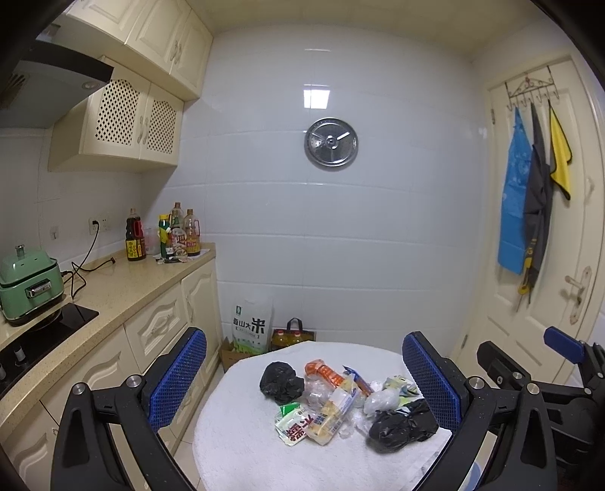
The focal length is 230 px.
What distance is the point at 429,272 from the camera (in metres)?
1.150

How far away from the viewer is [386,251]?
3.865ft

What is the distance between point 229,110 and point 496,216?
166.0cm

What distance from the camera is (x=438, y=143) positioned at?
1.068m

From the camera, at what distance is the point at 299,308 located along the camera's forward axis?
51.02 inches

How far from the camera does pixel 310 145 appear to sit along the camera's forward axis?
115.8 cm

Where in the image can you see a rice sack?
[250, 329]

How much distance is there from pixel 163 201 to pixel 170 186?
10.4 centimetres

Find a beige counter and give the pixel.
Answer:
[114,287]

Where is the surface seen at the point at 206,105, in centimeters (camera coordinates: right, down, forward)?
(-57.8, -92.2, 111.6)

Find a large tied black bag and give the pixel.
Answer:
(403, 427)

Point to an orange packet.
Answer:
(321, 372)

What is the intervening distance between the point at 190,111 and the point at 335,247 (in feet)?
3.962

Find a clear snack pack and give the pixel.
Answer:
[331, 414]

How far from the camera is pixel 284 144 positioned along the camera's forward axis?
1.166 metres

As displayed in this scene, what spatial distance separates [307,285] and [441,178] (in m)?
0.959

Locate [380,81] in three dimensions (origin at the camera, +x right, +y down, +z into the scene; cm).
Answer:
(46.1, -104.5, 104.8)

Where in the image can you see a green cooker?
(27, 287)

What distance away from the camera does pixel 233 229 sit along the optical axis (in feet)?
4.190

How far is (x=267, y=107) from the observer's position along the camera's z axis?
1.119 metres
